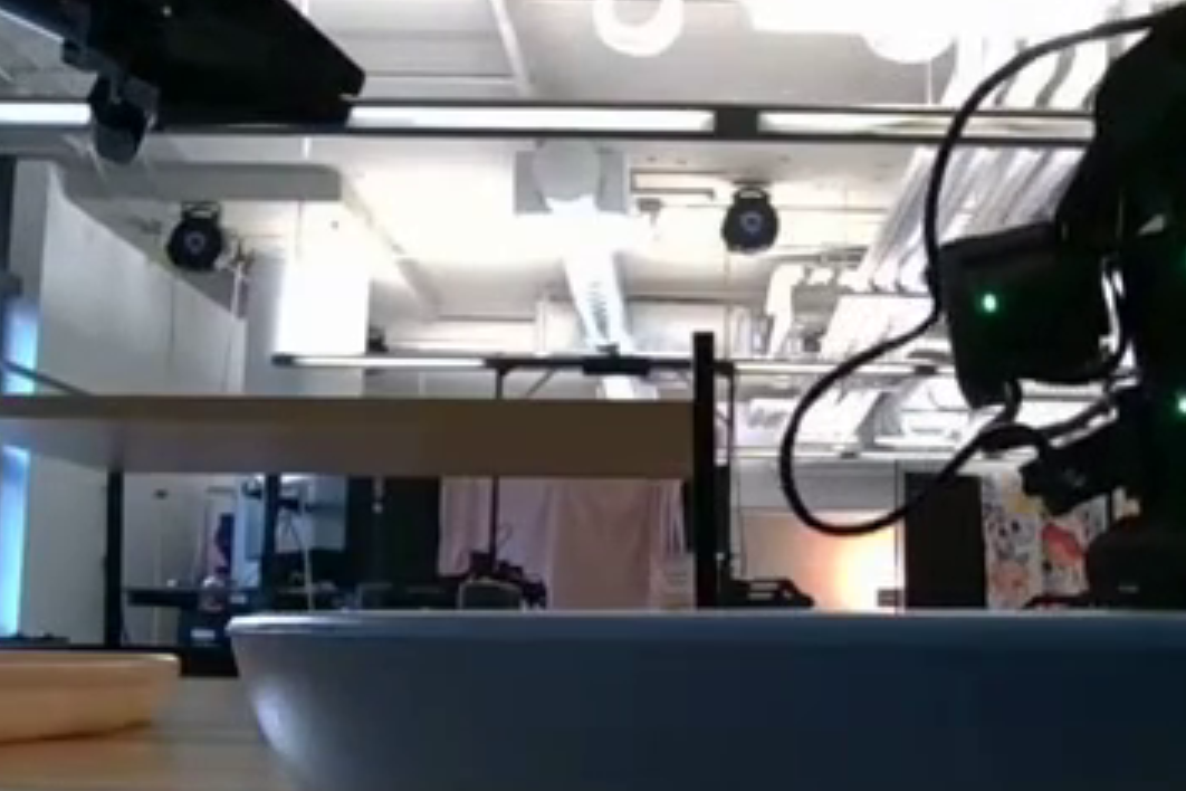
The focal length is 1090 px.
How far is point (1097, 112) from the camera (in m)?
0.468
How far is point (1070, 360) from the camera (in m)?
0.475
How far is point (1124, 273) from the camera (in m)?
0.467
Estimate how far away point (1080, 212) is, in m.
0.458
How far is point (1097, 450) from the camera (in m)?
0.496
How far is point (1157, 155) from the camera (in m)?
0.445
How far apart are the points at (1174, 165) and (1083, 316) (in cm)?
7.1
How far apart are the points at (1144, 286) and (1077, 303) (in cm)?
2.8
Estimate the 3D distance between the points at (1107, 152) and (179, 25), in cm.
36.0
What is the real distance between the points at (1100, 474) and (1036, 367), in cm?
6.4
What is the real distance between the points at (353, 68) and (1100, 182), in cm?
31.2
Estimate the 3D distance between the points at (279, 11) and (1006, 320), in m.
0.321
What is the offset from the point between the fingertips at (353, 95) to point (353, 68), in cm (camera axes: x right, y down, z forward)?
0.4, -0.5, -1.4
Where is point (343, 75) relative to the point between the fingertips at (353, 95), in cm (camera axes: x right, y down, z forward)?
0.1, -0.1, -1.8
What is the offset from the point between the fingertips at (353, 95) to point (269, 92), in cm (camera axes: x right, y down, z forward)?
-3.4, 0.0, -0.5
